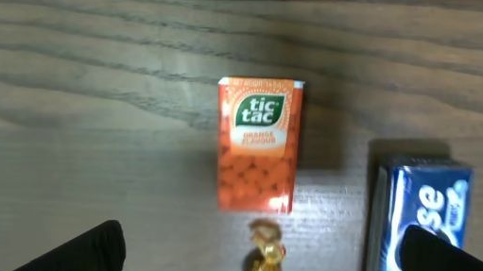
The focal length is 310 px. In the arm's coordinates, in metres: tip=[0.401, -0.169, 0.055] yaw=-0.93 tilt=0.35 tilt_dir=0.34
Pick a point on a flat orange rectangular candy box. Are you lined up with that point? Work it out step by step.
Flat orange rectangular candy box: at (257, 143)
Spot straight below the gripper: (252, 191)
Gap right in the image ≈ 0.002 m
Gap up in the image ≈ 0.023 m
Image right, in the arm's axes = (cos(yaw), sin(yaw)) = (cos(-0.93), sin(-0.93)) = (0.598, -0.802)
Image up, in the arm's axes = (-sin(yaw), cos(yaw)) = (0.802, 0.598)
Move = gap right * image right + gap up * image up = 0.002 * (0.598, -0.802) + 0.023 * (0.802, 0.598) = (0.020, 0.012) m
Goal = tip + move = (0.401, -0.169) + (0.020, 0.012) = (0.421, -0.157) m
Distance to move = sqrt(0.020^2 + 0.012^2) = 0.023 m
Lined up (within 0.02 m)? 0.023 >= 0.02, so no
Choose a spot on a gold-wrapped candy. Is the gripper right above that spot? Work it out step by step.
Gold-wrapped candy: at (265, 266)
Spot straight below the gripper: (252, 191)
Gap right in the image ≈ 0.007 m
Gap up in the image ≈ -0.044 m
Image right, in the arm's axes = (cos(yaw), sin(yaw)) = (cos(-0.93), sin(-0.93)) = (0.598, -0.802)
Image up, in the arm's axes = (-sin(yaw), cos(yaw)) = (0.802, 0.598)
Move = gap right * image right + gap up * image up = 0.007 * (0.598, -0.802) + (-0.044) * (0.802, 0.598) = (-0.031, -0.032) m
Goal = tip + move = (0.401, -0.169) + (-0.031, -0.032) = (0.370, -0.201) m
Distance to move = sqrt((-0.031)^2 + (-0.032)^2) = 0.045 m
Lined up (within 0.02 m)? 0.045 >= 0.02, so no
